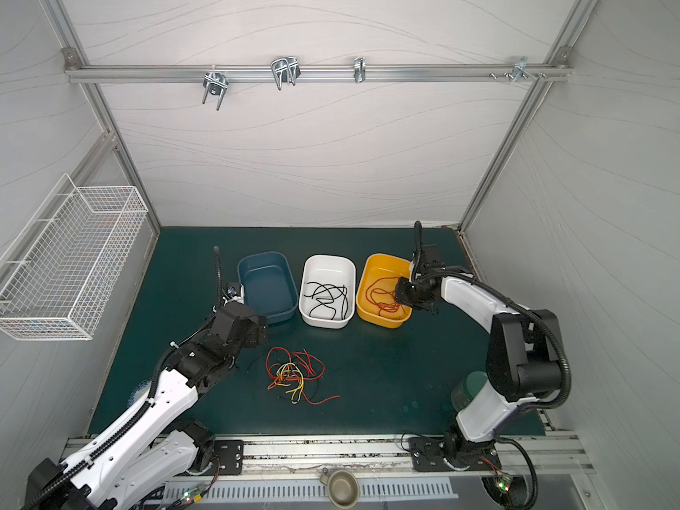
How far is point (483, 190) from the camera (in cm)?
111.8
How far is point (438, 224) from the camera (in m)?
1.269
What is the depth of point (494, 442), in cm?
64.6
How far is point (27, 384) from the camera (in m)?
0.656
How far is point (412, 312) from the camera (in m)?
0.932
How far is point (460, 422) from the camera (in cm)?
65.8
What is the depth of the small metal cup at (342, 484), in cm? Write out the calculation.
Physical span ≈ 7.0 cm
Opposite edges: (328, 492), (355, 476)
Span in pixels = √((355 − 328)² + (492 − 476)²) = 31 px
Focal length ≈ 320 px
Depth = focal length × physical span ÷ span in pixels = 320 × 7.0 ÷ 31 = 72.3 cm
